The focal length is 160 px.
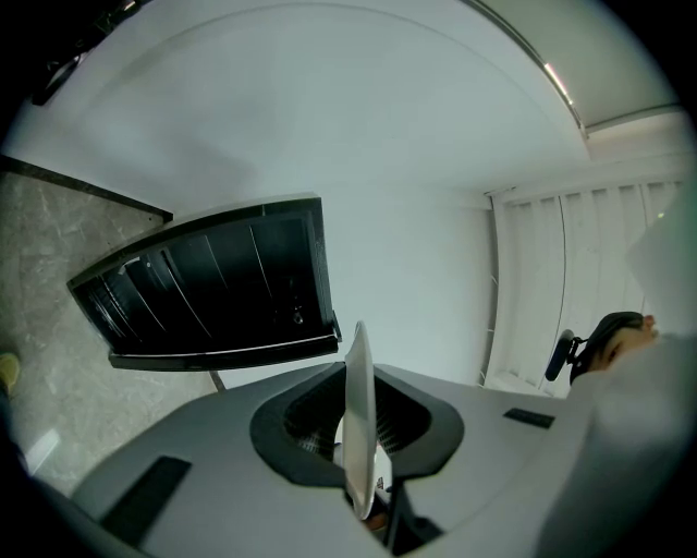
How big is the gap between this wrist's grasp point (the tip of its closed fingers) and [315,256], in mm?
261

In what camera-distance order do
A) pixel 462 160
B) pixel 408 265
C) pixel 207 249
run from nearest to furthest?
pixel 207 249 → pixel 462 160 → pixel 408 265

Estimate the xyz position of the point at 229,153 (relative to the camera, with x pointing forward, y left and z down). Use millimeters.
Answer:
(465, 485, -498)

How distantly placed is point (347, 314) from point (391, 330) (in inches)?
14.53

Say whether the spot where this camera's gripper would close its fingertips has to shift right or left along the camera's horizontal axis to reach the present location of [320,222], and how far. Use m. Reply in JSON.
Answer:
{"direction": "left", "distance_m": 0.067}

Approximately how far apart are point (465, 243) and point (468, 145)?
0.901 metres

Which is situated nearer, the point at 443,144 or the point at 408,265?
the point at 443,144

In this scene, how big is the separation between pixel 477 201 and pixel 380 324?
144.1 cm

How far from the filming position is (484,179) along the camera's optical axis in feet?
3.022

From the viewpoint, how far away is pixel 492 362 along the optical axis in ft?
4.569

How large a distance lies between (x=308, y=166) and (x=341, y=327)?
1003 millimetres

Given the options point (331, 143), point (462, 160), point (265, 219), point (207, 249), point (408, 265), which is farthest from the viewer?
point (408, 265)

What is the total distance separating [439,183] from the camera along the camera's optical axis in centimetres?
106.6

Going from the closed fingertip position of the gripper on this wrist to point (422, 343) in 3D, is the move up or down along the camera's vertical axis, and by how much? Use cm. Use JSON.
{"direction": "down", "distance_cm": 49.7}

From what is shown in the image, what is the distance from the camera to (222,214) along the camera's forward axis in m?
0.240

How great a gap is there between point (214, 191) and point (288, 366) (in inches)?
48.65

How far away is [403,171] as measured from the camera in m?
0.875

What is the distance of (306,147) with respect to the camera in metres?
0.570

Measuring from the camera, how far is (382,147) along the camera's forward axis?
627 mm

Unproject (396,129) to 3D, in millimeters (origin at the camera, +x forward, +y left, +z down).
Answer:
(501, -177, -588)

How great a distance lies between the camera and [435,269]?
1.226 m

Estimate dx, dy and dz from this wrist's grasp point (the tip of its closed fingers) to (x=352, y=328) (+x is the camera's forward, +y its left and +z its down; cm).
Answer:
(102.7, 0.4, 30.2)

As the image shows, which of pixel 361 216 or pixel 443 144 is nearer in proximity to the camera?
pixel 443 144

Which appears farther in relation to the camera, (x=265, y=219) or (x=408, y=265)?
(x=408, y=265)

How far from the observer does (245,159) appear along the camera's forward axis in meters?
0.543

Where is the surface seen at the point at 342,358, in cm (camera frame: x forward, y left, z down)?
(114.5, 6.9, 58.9)

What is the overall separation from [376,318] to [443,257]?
73.8 cm
